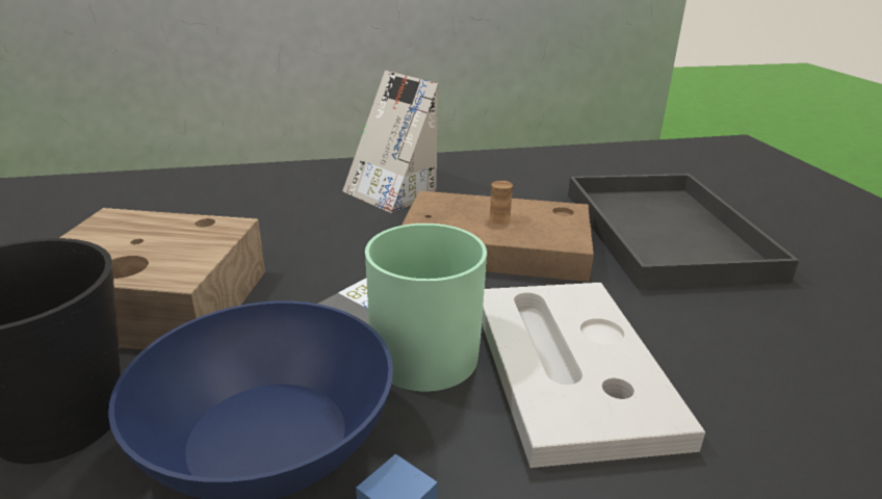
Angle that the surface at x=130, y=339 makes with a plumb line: 0°
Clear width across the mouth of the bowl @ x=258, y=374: 4.8 in
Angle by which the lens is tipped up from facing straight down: 62°
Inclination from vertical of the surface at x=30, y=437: 8°
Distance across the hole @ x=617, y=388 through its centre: 0.7 in
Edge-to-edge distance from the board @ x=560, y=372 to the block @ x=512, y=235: 0.9 in
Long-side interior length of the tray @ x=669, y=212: 6.6 in
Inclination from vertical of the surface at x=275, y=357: 37°
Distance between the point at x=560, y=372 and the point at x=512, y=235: 5.4 in
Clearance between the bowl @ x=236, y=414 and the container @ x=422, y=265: 0.4 in
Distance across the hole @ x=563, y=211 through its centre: 0.7 in
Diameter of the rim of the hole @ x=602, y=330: 1.0 in
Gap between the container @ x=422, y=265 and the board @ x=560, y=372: 0.3 in
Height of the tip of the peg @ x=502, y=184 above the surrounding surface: 1.2 in
